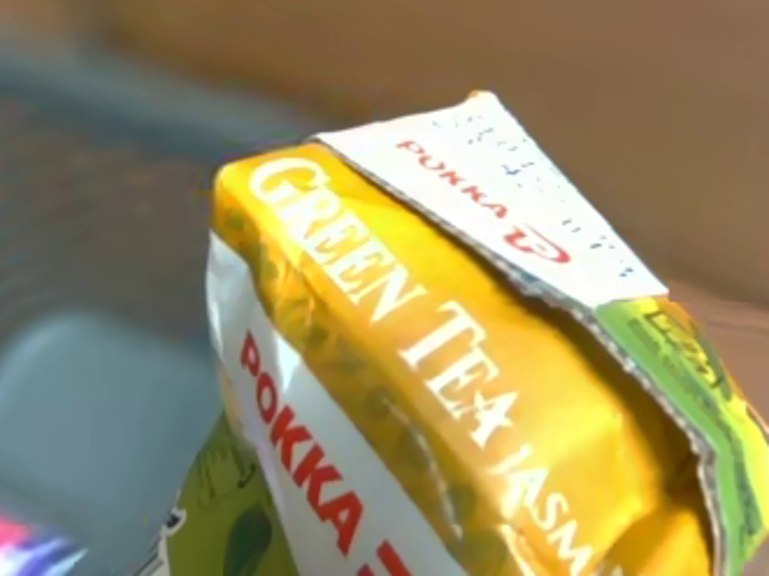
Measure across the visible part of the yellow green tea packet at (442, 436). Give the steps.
Real size ≈ 4.6 cm
Edges: (274, 502), (699, 337)
Size in pixels = sqrt((699 - 274)^2 + (502 - 337)^2) = 456 px
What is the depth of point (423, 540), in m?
0.06
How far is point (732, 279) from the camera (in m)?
0.64
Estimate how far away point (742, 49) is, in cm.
47.1
